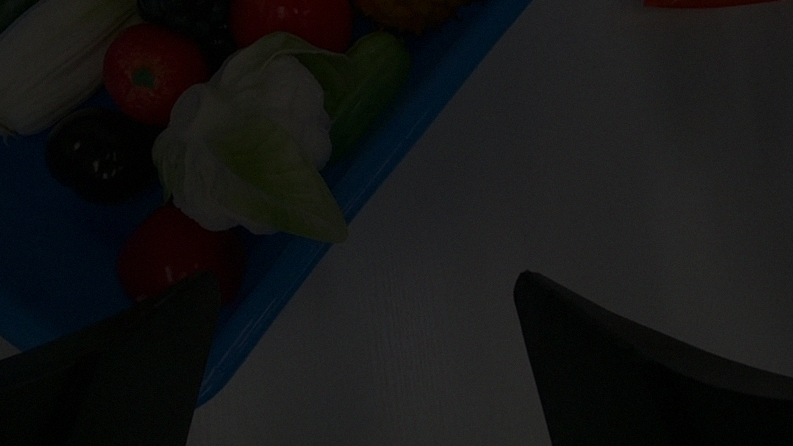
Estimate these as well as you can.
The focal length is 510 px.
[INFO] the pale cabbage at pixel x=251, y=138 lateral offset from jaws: 0.060 m left
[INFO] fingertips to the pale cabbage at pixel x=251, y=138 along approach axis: 0.110 m
